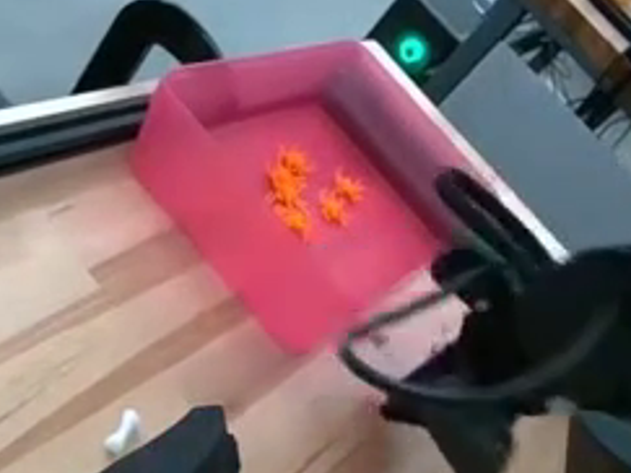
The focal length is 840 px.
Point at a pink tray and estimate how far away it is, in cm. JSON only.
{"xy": [323, 102], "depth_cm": 71.8}
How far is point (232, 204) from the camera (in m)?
0.49
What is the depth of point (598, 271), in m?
0.35
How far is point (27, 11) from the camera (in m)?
2.03
